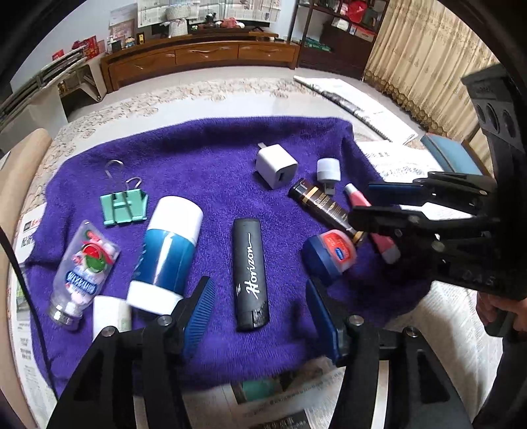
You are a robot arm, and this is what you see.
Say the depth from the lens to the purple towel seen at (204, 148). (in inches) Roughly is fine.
approximately 7 in
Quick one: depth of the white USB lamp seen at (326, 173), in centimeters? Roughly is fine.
approximately 17 cm
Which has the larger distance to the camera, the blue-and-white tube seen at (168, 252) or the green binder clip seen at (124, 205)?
the green binder clip
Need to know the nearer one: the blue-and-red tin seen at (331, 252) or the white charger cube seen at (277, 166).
the blue-and-red tin
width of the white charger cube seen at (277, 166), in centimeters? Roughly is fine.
approximately 4 cm
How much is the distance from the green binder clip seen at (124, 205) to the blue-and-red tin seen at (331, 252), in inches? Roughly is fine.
approximately 7 in
